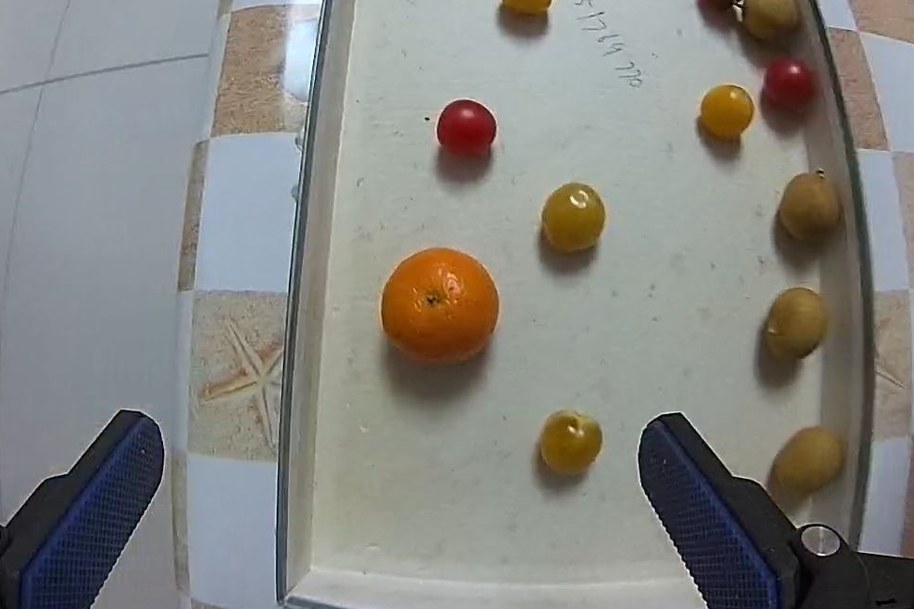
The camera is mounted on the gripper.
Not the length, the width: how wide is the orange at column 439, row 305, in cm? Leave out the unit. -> 3.9
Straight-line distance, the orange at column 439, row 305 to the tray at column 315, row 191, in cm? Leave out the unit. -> 6.2
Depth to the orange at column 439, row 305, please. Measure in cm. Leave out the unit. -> 17.9
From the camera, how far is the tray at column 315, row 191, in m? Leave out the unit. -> 0.204
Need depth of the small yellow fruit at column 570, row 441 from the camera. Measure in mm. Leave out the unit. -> 178
